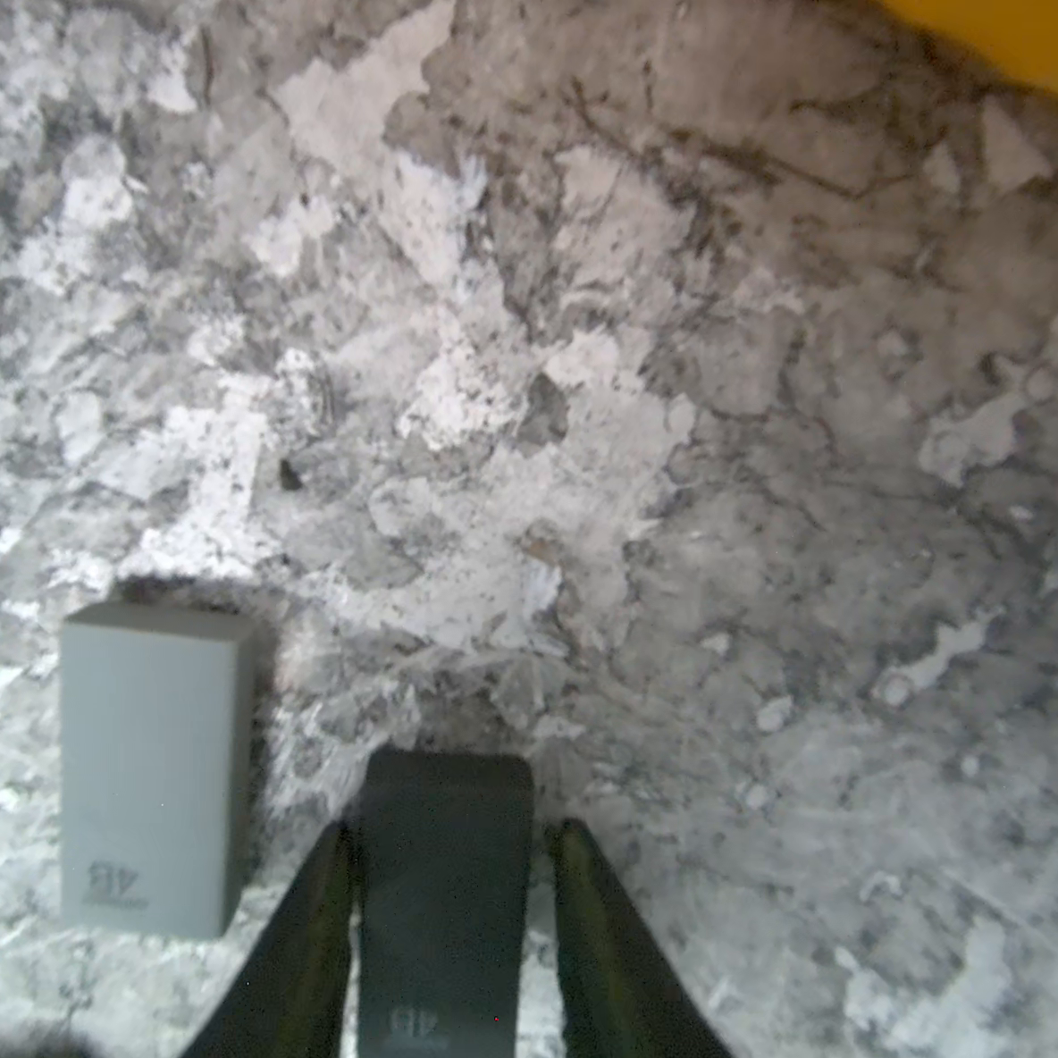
Would you mind estimating how wide the grey eraser at (x=154, y=664) is?
2.5cm.

how big is the grey eraser at (x=154, y=664) lengthwise
4.5cm.

i need the depth for the grey eraser at (x=154, y=664)
8.2cm.

